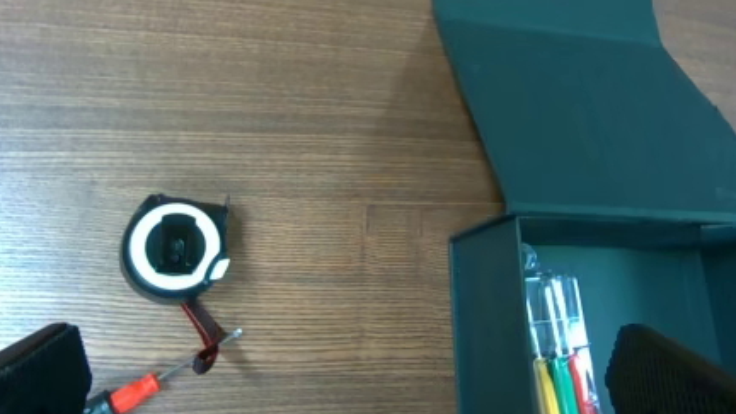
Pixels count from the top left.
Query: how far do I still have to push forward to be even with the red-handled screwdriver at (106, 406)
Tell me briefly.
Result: 12.0 cm or so.
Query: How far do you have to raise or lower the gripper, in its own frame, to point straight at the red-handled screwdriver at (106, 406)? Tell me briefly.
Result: Moving 16.2 cm down aligns it.
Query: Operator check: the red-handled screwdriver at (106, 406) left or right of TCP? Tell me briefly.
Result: Left, I think.
